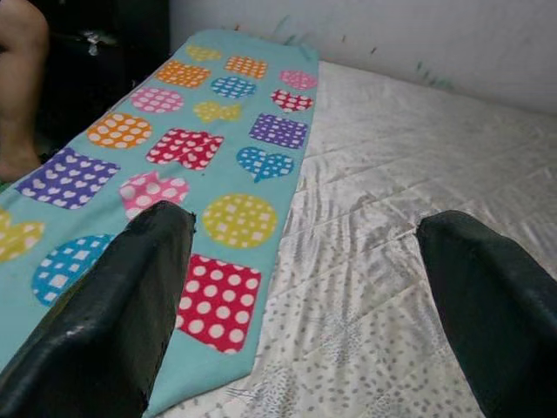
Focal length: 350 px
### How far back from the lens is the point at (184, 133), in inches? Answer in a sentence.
In this image, the depth of the point at (184, 133) is roughly 31.9 in.

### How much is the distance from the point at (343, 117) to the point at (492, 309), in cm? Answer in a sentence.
The vector from the point at (343, 117) to the point at (492, 309) has a length of 100.2 cm.

